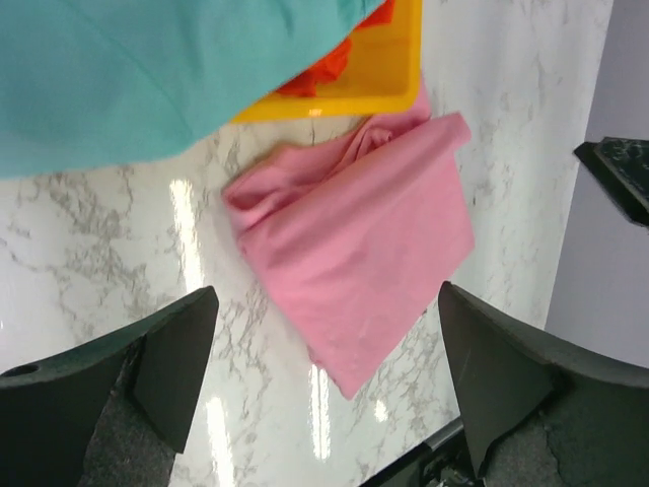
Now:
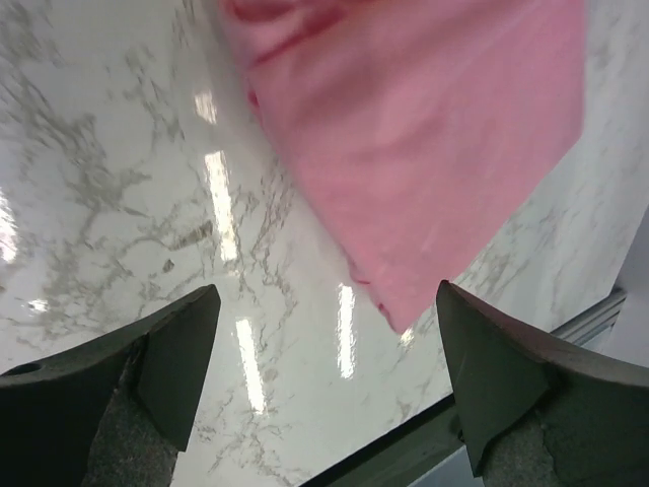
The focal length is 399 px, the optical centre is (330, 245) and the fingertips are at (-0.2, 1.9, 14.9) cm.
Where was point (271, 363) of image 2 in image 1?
[251, 428]
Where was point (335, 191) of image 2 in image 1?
[295, 302]
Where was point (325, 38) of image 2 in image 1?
[287, 212]
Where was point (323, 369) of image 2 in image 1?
[293, 432]
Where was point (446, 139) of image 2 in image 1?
[369, 263]
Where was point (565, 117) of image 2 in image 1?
[458, 236]
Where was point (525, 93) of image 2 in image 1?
[425, 226]
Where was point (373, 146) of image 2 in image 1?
[319, 273]
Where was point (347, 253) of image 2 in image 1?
[305, 341]
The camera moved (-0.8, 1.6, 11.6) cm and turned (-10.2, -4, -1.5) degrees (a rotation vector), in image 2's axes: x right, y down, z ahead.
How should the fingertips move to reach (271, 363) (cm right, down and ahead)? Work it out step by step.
In image 1: (251, 428)
Lens distortion: small
With the camera's turn undone = (251, 428) rotated by (10.2, 4, 1.5) degrees = (280, 345)
Parallax in y = 345 - 363 = -18 px
Pixels from centre = 345 - 245 = 100 px
Depth = (focal length · move down - pixels from centre · move ahead) / parallax = (399 · 1.6 - 100 · 11.6) / (-18) = (638.4 - 1160) / (-18) = -521.6 / (-18) = 29.0 cm
Right of the camera = (x - centre x) · depth / focal length = (271 - 330) · 29.0 / 399 = -4.3 cm
Down from the camera = (y - centre y) · depth / focal length = (363 - 245) · 29.0 / 399 = 8.6 cm
Offset = (right, down, depth) - fingertips = (-4.3, 8.6, 29.0) - (-0.2, 1.9, 14.9) = (-4.1, 6.7, 14.1) cm
Between the fingers? no
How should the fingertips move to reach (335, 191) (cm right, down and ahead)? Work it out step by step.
In image 1: (295, 302)
Lens distortion: small
With the camera's turn undone = (295, 302) rotated by (10.2, 4, 1.5) degrees = (323, 230)
Parallax in y = 230 - 191 = 39 px
Pixels from centre = 230 - 245 = -15 px
Depth = (focal length · move down - pixels from centre · move ahead) / parallax = (399 · 1.6 - (-15) · 11.6) / 39 = (638.4 - (-174)) / 39 = 812.4 / 39 = 20.8 cm
Right of the camera = (x - centre x) · depth / focal length = (335 - 330) · 20.8 / 399 = 0.3 cm
Down from the camera = (y - centre y) · depth / focal length = (191 - 245) · 20.8 / 399 = -2.8 cm
Offset = (right, down, depth) - fingertips = (0.3, -2.8, 20.8) - (-0.2, 1.9, 14.9) = (0.5, -4.7, 5.9) cm
Between the fingers? no
